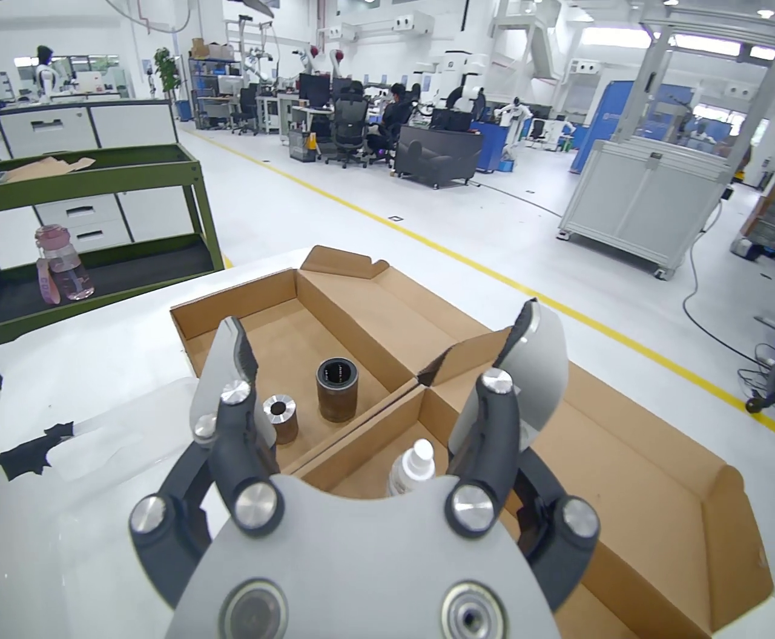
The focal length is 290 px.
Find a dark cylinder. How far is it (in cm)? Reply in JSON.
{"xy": [337, 388], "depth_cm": 33.7}
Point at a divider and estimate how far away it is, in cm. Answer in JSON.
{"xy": [357, 423], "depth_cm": 30.9}
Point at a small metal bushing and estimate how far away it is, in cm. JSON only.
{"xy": [280, 418], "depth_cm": 32.6}
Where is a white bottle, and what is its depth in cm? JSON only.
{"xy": [412, 466], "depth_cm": 22.6}
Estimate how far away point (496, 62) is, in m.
5.500
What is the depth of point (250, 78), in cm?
557.6
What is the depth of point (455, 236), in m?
2.405
